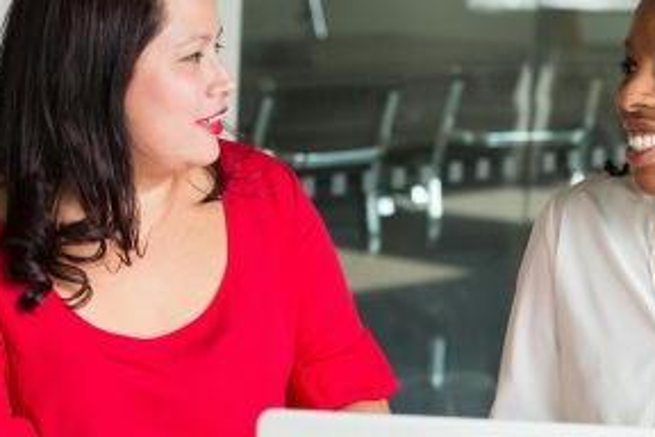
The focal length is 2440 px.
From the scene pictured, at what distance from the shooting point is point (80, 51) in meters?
2.77

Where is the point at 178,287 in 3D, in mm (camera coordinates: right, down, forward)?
(-172, 80, 2818)

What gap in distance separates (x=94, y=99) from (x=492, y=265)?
11.7 feet

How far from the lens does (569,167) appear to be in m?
6.15

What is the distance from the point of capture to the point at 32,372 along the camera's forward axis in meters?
2.71

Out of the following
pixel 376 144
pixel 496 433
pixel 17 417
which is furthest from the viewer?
pixel 376 144

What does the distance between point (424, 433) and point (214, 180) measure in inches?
39.8

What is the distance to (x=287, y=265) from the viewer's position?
2.97 meters

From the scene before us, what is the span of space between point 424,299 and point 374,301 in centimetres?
14

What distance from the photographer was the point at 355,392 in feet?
9.86

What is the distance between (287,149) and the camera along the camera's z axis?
5.99 meters

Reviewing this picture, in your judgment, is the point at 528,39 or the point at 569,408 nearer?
the point at 569,408

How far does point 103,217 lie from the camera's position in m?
2.78

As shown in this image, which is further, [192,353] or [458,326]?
[458,326]

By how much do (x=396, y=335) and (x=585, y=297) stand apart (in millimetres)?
3316

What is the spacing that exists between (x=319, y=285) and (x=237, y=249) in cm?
14

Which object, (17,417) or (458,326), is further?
(458,326)

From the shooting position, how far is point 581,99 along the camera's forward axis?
6.08m

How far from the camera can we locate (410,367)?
6.32 meters

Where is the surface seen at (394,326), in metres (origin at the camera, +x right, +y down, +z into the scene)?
(0.17, 0.28, 6.29)

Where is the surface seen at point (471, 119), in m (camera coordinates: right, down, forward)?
(0.36, -0.25, 6.13)

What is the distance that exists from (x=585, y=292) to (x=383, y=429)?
3.34 ft

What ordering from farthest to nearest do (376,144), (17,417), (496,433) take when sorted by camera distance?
1. (376,144)
2. (17,417)
3. (496,433)
